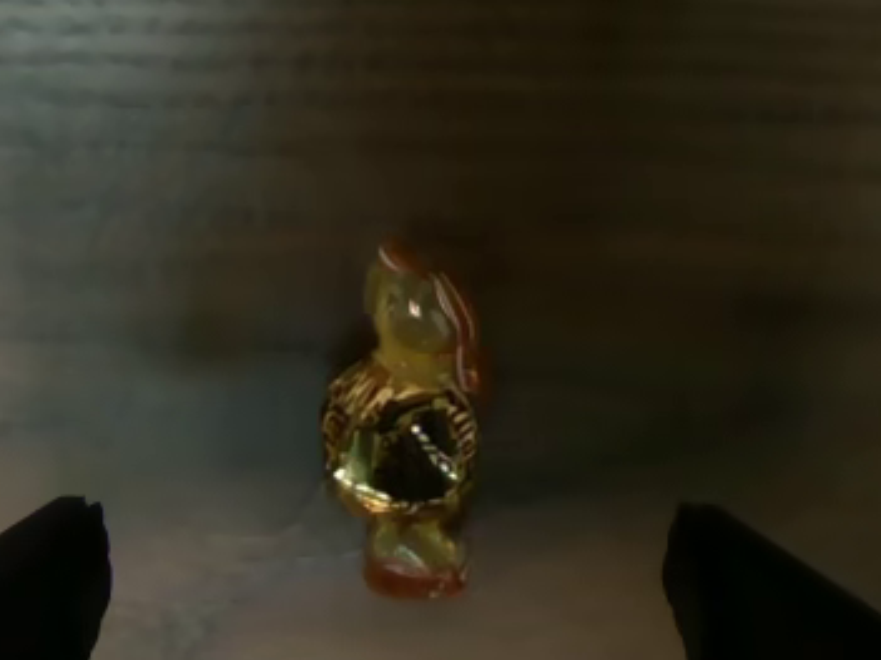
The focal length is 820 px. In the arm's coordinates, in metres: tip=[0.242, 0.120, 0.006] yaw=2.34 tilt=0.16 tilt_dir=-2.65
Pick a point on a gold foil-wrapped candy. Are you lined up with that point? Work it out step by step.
Gold foil-wrapped candy: pixel (410, 452)
Going straight down, the gripper lands at: (397, 457)
Error right in the image ≈ 0.002 m
Error up in the image ≈ 0.001 m
Image right, in the arm's axes = (cos(yaw), sin(yaw)) = (cos(2.34), sin(2.34)) = (-0.696, 0.718)
Image up, in the arm's axes = (-sin(yaw), cos(yaw)) = (-0.718, -0.696)
Move = error right × image right + error up × image up = 0.002 × (-0.696, 0.718) + 0.001 × (-0.718, -0.696) = (-0.002, 0.001) m
Target = tip + move = (0.242, 0.120) + (-0.002, 0.001) = (0.240, 0.121) m
Distance to move = √((-0.002)² + 0.001²) = 0.002 m
Lined up (within 0.02 m)? 0.002 < 0.02, so yes
